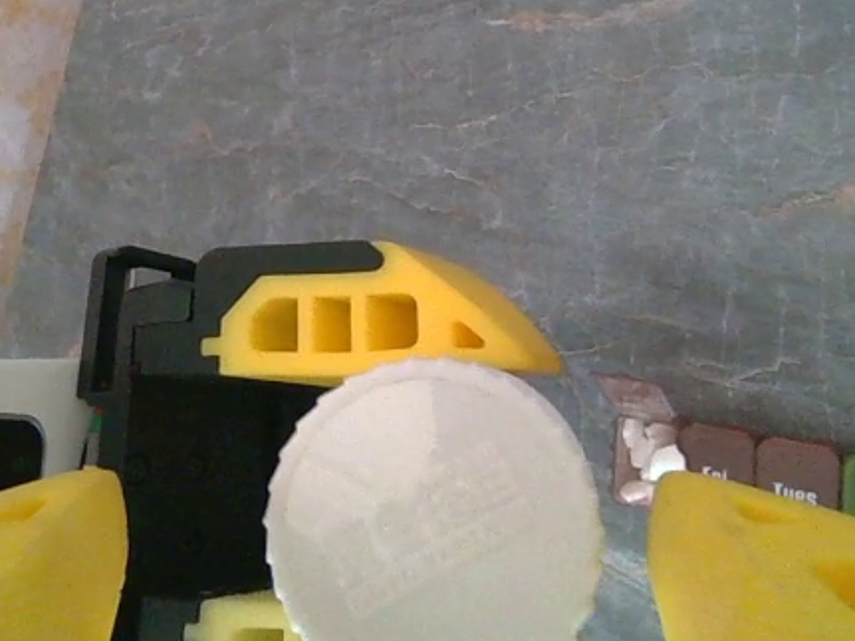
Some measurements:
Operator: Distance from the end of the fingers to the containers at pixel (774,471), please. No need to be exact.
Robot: 25 centimetres
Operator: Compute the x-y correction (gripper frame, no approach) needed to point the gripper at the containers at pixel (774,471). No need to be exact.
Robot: 15 centimetres right and 14 centimetres down
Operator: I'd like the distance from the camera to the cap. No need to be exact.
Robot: 9 centimetres
